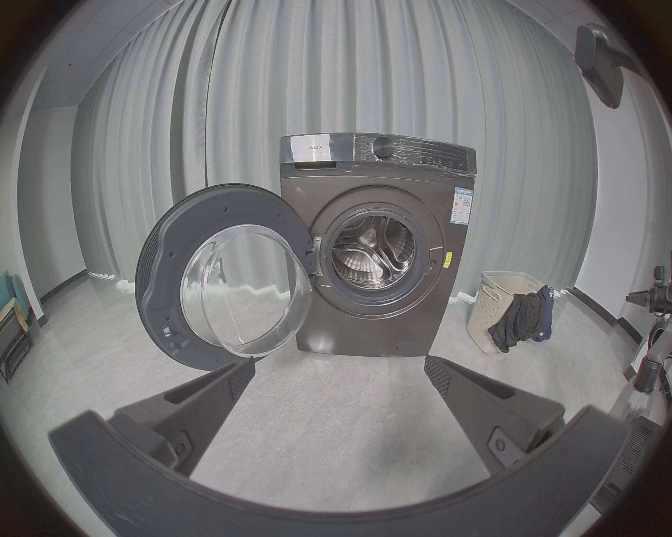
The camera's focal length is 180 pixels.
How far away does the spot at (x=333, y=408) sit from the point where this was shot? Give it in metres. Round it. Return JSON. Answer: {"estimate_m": 0.54}
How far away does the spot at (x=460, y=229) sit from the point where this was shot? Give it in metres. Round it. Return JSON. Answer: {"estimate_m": 0.50}
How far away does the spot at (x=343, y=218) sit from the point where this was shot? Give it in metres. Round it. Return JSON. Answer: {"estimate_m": 0.54}
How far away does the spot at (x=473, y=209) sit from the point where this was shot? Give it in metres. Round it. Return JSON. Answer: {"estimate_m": 0.92}
